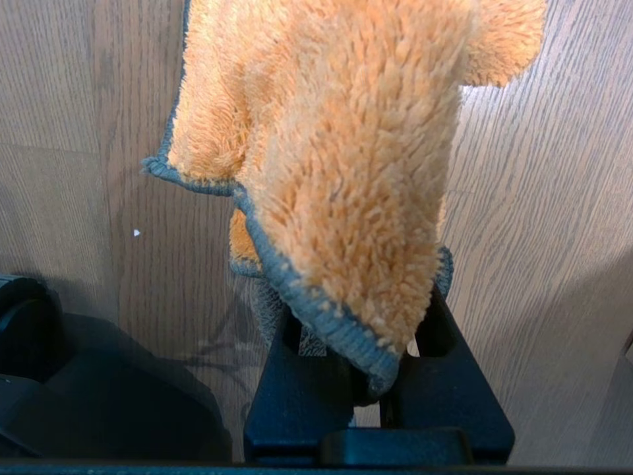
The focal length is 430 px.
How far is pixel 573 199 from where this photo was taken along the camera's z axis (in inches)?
15.96

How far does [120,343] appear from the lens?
0.518m

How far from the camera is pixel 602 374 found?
1.618 ft

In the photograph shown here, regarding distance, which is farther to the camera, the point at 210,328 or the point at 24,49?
the point at 210,328

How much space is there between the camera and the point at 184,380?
53.6 cm

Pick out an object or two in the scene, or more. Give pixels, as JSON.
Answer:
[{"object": "cloth", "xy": [345, 144]}]

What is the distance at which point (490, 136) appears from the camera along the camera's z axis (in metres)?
0.383

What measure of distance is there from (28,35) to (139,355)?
0.361 m

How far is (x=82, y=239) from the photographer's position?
0.460 metres

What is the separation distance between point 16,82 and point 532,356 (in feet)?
2.006

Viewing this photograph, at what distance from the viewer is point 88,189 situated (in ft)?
1.424

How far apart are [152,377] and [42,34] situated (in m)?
0.390

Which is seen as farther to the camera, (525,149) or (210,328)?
(210,328)

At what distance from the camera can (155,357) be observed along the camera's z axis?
52.4 cm

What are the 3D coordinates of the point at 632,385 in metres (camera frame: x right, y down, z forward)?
(0.379, 0.178, 0.497)

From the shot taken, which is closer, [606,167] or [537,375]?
[606,167]

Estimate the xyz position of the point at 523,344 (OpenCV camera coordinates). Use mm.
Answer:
(240, 125, 486)

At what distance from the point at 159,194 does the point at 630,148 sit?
1.485 feet
